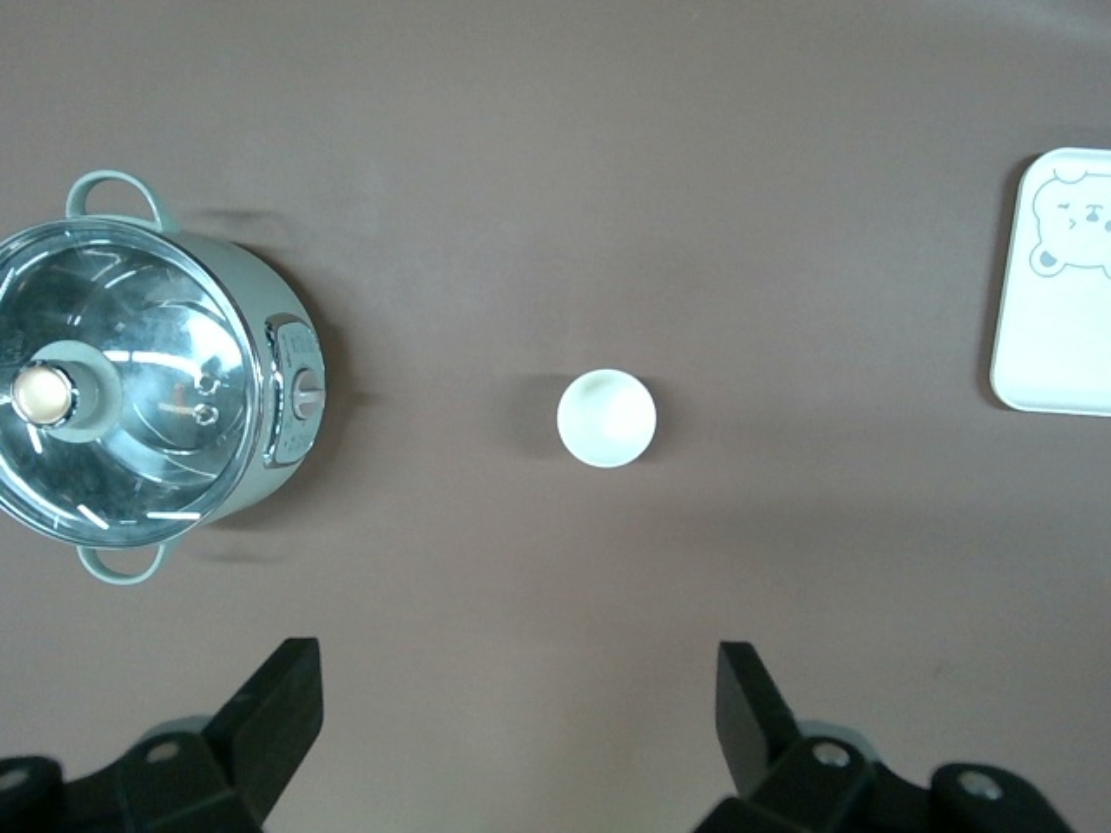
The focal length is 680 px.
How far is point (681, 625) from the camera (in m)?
0.63
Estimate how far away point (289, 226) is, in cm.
59.9
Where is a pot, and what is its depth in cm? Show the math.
Pixel: (164, 363)
Edges: (26, 523), (230, 244)
Size in pixels = √((230 − 26)² + (523 − 244)²) = 346 px
Physical size ≈ 25.9 cm
Depth = focal length × physical size / size in pixels = 680 × 25.9 / 346 = 50.9 cm
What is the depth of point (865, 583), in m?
0.62
